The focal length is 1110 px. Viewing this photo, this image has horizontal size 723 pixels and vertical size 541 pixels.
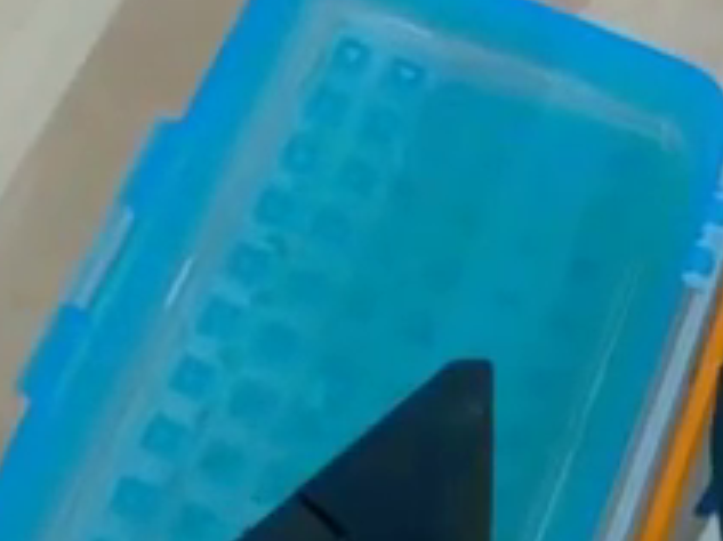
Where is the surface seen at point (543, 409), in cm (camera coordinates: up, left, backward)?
(-3.7, -4.9, -29.4)

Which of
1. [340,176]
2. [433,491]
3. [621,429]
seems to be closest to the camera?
[433,491]

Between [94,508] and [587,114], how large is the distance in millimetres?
171

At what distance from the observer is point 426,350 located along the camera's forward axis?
30.3 centimetres

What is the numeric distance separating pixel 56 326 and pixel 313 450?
7.2 centimetres

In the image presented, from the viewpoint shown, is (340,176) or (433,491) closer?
(433,491)

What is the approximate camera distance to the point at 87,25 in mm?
369

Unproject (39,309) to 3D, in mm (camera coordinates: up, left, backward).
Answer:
(-11, 93, -341)

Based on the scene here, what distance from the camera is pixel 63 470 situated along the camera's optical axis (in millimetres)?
294

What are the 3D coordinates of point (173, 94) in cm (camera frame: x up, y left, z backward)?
(5.5, 5.7, -35.5)

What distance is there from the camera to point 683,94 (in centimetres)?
29.5

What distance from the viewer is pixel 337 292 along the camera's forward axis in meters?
0.310

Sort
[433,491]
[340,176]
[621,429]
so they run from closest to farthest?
1. [433,491]
2. [621,429]
3. [340,176]

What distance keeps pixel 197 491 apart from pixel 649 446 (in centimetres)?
11.8

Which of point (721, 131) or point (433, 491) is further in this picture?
point (721, 131)

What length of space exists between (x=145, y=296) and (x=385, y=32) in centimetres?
10.2

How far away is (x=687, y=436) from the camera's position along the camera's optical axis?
0.276 metres

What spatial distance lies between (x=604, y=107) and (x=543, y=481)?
0.350ft

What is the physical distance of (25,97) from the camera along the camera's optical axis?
0.365 metres

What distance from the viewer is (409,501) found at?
77mm

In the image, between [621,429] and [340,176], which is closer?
[621,429]

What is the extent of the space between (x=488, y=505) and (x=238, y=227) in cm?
22.5

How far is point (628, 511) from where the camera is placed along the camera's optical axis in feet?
0.908
